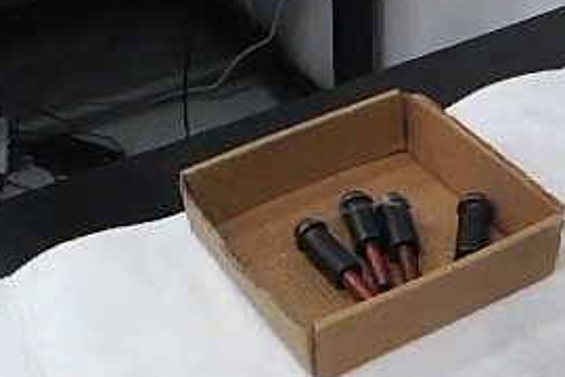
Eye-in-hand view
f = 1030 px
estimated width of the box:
16.6 centimeters
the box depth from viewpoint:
63.9 centimeters
